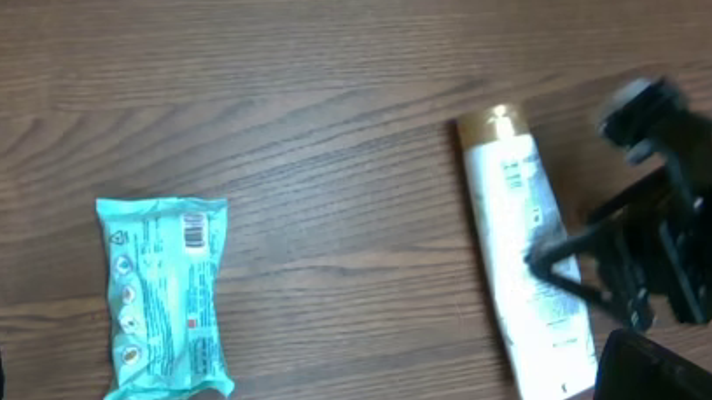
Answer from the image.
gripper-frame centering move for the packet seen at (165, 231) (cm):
left 8.1, down 13.1
